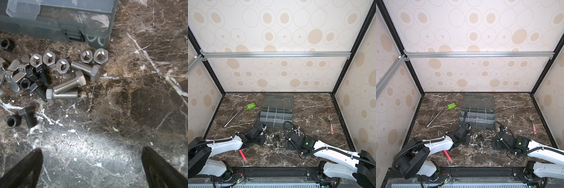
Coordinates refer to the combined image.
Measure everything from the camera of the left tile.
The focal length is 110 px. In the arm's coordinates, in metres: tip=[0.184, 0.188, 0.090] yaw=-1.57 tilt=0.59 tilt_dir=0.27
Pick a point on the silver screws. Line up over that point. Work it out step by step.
Silver screws: at (69, 84)
Where the gripper would land: (100, 131)
Gap right in the image ≈ -0.045 m
Gap up in the image ≈ 0.069 m
Image right, in the arm's axes = (cos(yaw), sin(yaw)) = (cos(-1.57), sin(-1.57)) = (0.001, -1.000)
Image up, in the arm's axes = (-sin(yaw), cos(yaw)) = (1.000, 0.001)
Move = gap right · image right + gap up · image up = -0.045 · (0.001, -1.000) + 0.069 · (1.000, 0.001) = (0.069, 0.045) m
Goal = tip + move = (0.184, 0.188) + (0.069, 0.045) = (0.253, 0.233) m
Length of the move = √(0.069² + 0.045²) = 0.082 m
Lined up to begin with (within 0.02 m)? 0.082 ≥ 0.02, so no
